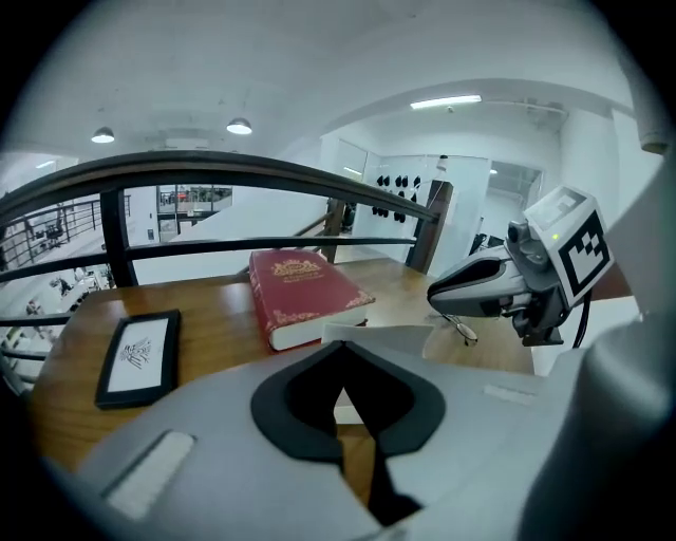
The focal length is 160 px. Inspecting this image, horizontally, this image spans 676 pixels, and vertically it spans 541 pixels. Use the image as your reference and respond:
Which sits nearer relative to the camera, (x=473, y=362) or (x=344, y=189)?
(x=473, y=362)

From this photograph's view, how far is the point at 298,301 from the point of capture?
22.6cm

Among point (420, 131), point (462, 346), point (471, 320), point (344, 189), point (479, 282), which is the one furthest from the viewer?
point (420, 131)

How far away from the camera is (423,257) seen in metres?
1.200

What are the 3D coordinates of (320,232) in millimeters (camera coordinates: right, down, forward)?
(-296, -501, 2266)

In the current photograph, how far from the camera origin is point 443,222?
111.3 cm

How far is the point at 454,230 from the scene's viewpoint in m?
2.681

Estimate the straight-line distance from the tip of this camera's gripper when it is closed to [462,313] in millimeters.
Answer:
116

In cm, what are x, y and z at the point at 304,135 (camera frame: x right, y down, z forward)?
(-72.8, -264.6, 262.1)

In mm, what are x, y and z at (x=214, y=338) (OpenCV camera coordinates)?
(-177, 100, 178)

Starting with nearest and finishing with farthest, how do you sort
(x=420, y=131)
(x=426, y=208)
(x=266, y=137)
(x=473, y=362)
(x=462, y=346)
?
(x=473, y=362), (x=462, y=346), (x=426, y=208), (x=420, y=131), (x=266, y=137)

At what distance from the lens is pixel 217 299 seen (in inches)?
9.78

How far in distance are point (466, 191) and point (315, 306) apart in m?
3.523

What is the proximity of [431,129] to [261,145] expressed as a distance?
13.339 ft

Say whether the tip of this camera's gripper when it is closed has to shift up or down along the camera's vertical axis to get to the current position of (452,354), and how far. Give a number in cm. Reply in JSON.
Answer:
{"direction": "down", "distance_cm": 9.9}

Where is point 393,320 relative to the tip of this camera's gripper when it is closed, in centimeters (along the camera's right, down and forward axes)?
(9.5, 5.2, 18.7)

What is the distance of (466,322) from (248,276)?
0.525m

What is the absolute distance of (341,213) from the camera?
7.184 feet

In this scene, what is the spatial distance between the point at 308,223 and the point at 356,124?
8.079ft

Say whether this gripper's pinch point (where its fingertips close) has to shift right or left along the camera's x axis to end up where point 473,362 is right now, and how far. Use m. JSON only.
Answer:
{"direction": "right", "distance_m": 0.223}

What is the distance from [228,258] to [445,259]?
359.0cm

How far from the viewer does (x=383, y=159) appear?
11.252 ft

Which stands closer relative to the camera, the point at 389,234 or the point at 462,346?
the point at 462,346

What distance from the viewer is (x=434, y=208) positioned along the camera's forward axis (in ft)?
3.526

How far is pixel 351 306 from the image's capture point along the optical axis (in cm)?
23.5

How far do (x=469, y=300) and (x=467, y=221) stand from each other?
3.379 metres

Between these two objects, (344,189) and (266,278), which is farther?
(344,189)
